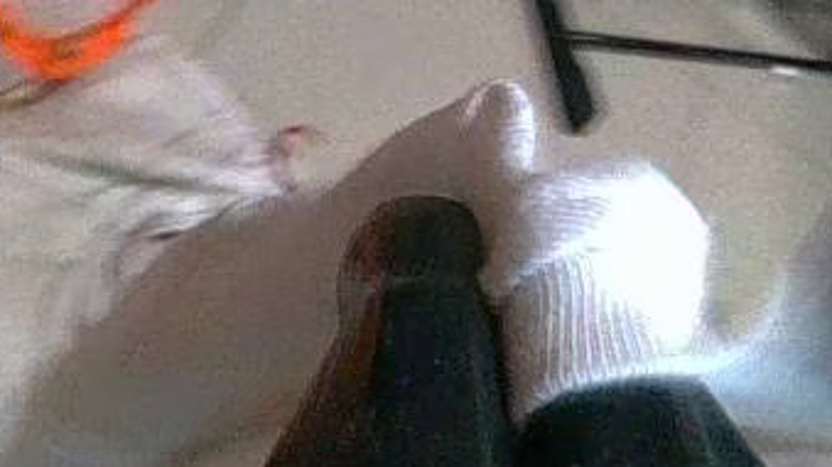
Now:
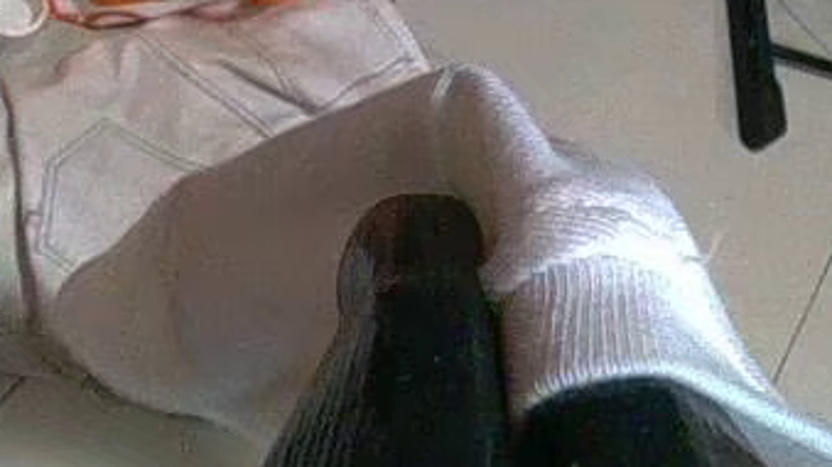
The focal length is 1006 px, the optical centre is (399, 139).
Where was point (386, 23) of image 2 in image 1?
[188, 80]
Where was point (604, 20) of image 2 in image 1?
[412, 39]
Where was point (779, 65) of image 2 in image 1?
[586, 50]
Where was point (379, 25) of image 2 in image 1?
[182, 83]
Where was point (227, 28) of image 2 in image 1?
[23, 114]
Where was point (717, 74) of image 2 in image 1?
[530, 71]
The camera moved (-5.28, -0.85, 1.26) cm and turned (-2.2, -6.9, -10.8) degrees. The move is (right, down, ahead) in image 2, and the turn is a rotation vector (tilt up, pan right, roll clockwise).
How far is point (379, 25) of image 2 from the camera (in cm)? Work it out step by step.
Same point in image 1: (182, 83)
Lens distortion: small
Without the rotation = (182, 83) rotated by (2.2, 6.9, 10.8) degrees = (323, 18)
Shift in x = 323 − 379 = -56 px
Pixels from centre = 323 − 399 = -76 px
Depth = (focal length × move right − pixels from centre × move ahead) ÷ shift = (1006 × (-5.28) − (-76) × 1.26) ÷ (-56) = (-5311.68 − (-95.76)) ÷ (-56) = -5215.92 ÷ (-56) = 93.1 cm
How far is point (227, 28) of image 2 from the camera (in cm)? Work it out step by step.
Same point in image 1: (23, 114)
Lens distortion: small
Without the rotation = (23, 114) rotated by (2.2, 6.9, 10.8) degrees = (169, 20)
Shift in x = 169 − 227 = -58 px
Pixels from centre = 169 − 399 = -230 px
Depth = (focal length × move right − pixels from centre × move ahead) ÷ shift = (1006 × (-5.28) − (-230) × 1.26) ÷ (-58) = (-5311.68 − (-289.8)) ÷ (-58) = -5021.88 ÷ (-58) = 86.6 cm
